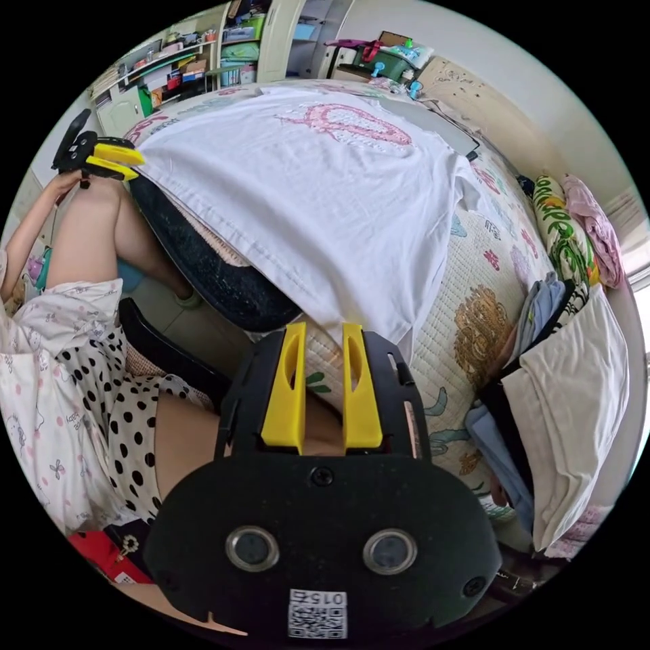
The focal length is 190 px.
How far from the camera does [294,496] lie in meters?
0.040

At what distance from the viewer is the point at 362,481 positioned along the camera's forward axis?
43 millimetres

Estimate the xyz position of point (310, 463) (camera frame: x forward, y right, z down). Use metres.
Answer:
(0.048, -0.005, 0.038)

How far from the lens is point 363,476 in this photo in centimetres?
4.4

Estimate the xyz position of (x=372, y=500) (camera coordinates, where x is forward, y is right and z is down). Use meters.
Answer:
(0.039, 0.012, 0.045)

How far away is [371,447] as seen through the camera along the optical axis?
0.059 m

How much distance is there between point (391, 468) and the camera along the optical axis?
0.046m

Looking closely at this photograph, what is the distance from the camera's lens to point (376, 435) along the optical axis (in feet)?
0.201

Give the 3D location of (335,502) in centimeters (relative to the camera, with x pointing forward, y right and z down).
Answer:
(3.9, 0.3, 4.5)

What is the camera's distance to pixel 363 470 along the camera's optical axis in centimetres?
4.6

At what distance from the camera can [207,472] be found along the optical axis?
1.66 inches

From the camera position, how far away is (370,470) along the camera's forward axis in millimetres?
46
